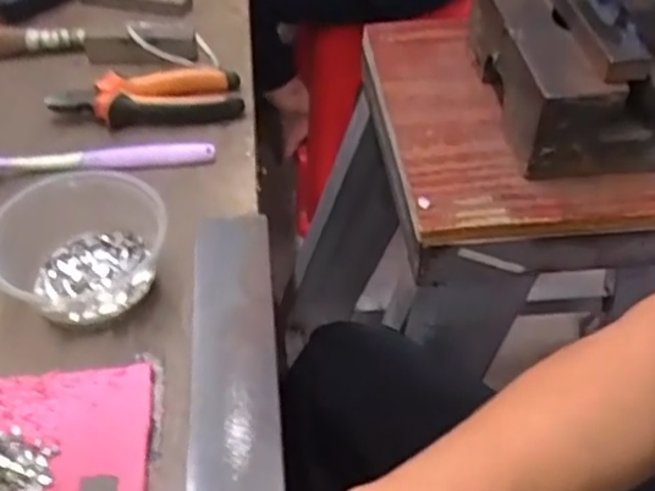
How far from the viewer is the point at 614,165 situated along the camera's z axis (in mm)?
591

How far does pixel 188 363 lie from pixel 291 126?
3.297ft

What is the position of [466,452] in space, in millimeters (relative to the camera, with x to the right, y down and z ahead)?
(63, 94, 339)

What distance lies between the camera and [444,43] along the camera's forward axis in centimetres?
73.2

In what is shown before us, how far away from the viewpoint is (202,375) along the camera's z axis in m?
0.417

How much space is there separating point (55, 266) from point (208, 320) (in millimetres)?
111

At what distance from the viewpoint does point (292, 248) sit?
1395mm

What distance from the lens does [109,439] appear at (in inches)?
15.13

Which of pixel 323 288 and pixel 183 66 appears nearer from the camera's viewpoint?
pixel 183 66

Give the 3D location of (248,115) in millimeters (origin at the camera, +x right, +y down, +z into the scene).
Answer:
(-63, -104, 591)

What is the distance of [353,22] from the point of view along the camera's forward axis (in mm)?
1265

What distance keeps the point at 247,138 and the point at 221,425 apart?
25.2 centimetres

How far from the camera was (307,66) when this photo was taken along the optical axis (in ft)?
4.366

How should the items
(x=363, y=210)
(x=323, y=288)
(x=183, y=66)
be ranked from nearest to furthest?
(x=183, y=66), (x=363, y=210), (x=323, y=288)

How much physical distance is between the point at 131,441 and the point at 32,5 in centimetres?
53.0

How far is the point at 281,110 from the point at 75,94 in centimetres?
80.0

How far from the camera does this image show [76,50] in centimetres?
65.2

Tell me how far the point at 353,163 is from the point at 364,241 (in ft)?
0.542

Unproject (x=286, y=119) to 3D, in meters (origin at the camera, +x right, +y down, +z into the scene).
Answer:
(-0.076, -0.234, 1.365)

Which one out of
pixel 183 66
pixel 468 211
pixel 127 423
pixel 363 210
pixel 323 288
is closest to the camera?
pixel 127 423

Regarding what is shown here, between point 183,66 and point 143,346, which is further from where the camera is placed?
point 183,66

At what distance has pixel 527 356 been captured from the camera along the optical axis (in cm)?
126.6
